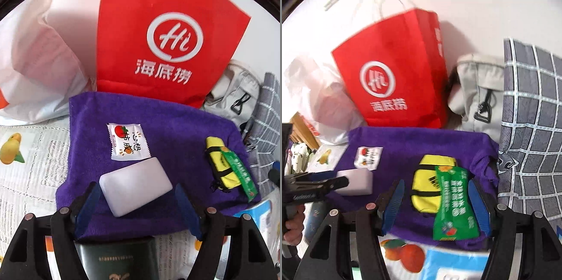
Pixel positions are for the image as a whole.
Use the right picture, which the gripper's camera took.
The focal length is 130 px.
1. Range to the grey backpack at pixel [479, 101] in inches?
8.7 inches.
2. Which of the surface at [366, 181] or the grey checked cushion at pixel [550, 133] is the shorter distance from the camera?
The grey checked cushion at pixel [550, 133].
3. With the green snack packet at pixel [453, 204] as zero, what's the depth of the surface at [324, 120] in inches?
5.3 inches.
